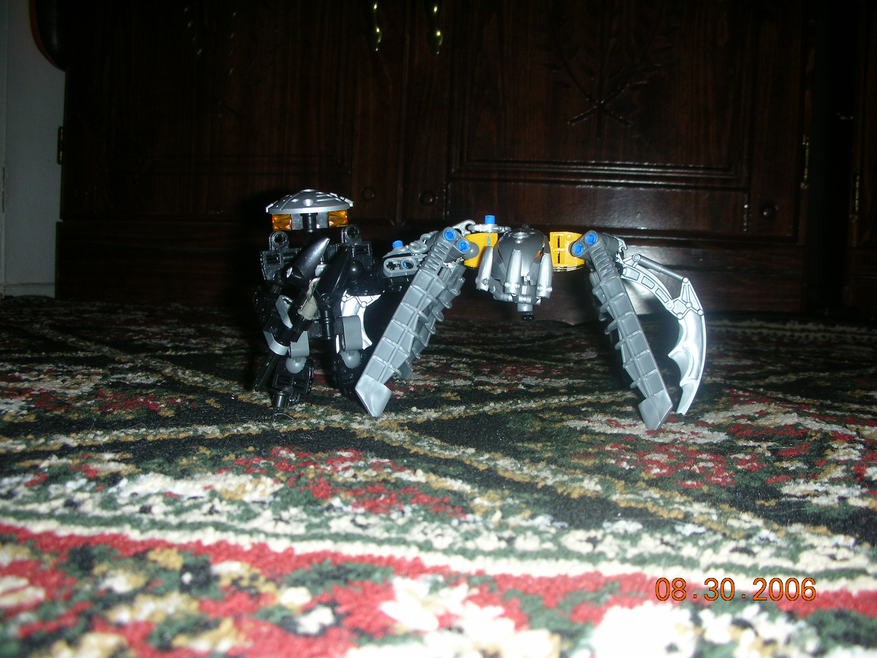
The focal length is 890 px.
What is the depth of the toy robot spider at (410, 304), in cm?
42.9
